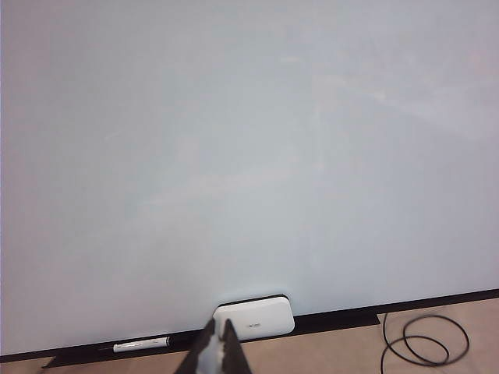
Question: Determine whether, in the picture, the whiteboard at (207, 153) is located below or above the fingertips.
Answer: Above

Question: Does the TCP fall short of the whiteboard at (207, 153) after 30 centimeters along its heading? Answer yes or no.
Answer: Yes

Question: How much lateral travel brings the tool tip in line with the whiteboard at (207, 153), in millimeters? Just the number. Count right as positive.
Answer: -69

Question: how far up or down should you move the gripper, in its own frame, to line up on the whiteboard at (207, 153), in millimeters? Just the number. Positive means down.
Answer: 150

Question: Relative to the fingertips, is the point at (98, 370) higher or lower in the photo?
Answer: Lower

